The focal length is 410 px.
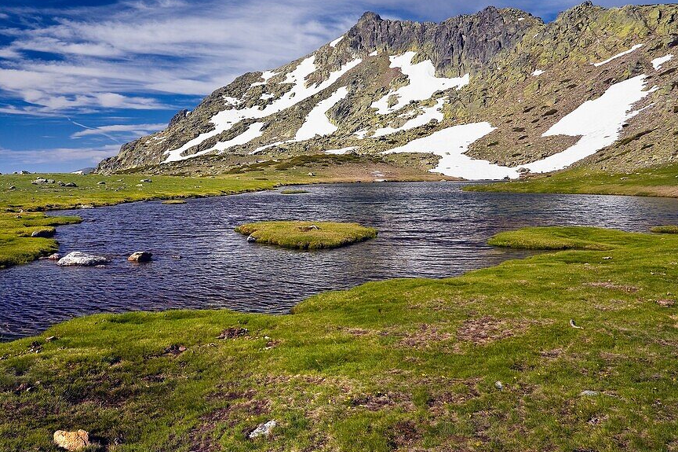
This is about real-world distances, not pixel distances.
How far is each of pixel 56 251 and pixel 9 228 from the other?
2115cm

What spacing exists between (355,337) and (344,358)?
10.8 feet

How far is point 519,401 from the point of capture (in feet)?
59.0

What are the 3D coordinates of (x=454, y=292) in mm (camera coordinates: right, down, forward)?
(9378, 5365, 34696)

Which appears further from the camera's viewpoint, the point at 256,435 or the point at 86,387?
the point at 86,387

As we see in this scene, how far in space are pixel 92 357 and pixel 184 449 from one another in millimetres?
10907

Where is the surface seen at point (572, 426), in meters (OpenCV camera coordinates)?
(8.50, 7.30, 16.05)

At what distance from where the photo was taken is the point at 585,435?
1546 centimetres

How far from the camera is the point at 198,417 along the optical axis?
18.3 meters

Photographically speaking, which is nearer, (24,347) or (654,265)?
(24,347)

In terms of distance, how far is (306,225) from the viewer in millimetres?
74762

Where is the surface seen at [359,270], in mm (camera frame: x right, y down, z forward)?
(2358, 5281, 49475)

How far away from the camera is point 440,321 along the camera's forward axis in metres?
28.2

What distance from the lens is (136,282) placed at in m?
43.5

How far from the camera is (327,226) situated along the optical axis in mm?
75051

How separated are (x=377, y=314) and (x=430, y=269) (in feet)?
67.6

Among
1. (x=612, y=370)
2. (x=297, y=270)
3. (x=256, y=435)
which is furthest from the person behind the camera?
(x=297, y=270)

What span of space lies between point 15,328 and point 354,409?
2834cm

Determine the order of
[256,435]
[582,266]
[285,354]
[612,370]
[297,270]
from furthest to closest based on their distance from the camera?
1. [297,270]
2. [582,266]
3. [285,354]
4. [612,370]
5. [256,435]

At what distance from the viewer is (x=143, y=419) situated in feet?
59.9

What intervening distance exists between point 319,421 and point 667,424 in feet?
41.1

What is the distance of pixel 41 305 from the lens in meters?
35.9
